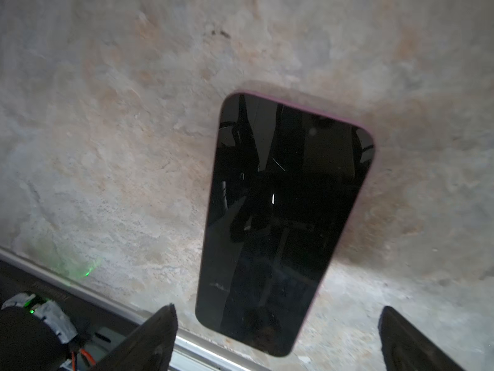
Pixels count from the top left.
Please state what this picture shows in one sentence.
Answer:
The picture shows a phone lying on a mottled, stone-like surface, with dark finger-like shapes at the lower edge and some wiring in the lower left corner.
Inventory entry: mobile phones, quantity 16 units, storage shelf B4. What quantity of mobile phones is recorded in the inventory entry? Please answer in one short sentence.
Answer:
The recorded quantity is 16 units.
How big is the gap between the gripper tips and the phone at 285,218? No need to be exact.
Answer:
46 millimetres.
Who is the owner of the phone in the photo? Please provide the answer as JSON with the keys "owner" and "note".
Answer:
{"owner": null, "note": "The owner of the phone cannot be determined from the photo."}
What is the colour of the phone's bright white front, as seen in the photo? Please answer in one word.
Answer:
Black
